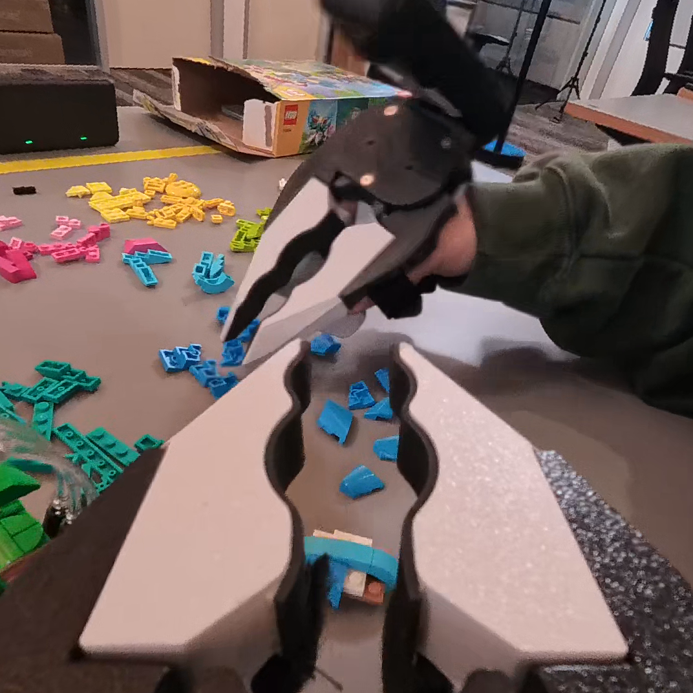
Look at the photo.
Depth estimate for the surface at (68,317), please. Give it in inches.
12.3 inches
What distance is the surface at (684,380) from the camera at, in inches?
13.0 inches
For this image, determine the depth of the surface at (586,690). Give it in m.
0.055 metres
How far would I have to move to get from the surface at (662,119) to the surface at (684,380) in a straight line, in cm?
174.9 centimetres
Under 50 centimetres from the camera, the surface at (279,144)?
no
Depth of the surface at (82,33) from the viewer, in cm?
371.7 centimetres
